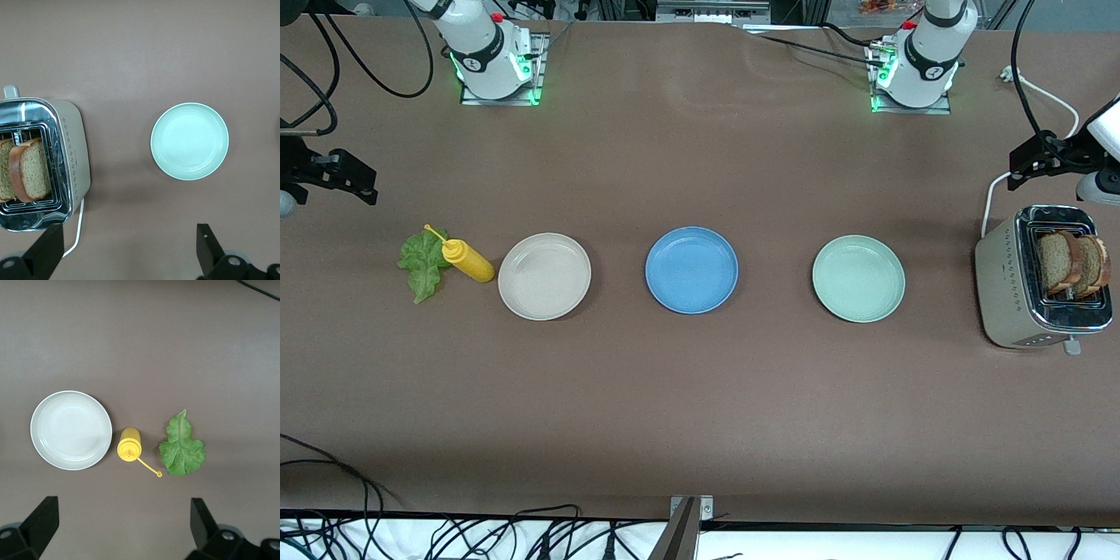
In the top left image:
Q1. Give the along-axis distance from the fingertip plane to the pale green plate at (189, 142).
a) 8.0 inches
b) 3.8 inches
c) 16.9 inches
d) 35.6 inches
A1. c) 16.9 inches

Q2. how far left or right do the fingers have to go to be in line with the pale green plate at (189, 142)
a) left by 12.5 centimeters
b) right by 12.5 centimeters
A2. b) right by 12.5 centimeters

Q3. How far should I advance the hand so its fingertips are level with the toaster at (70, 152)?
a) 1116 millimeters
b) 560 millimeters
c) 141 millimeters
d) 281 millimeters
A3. d) 281 millimeters

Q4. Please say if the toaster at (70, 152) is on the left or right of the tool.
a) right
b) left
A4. b) left

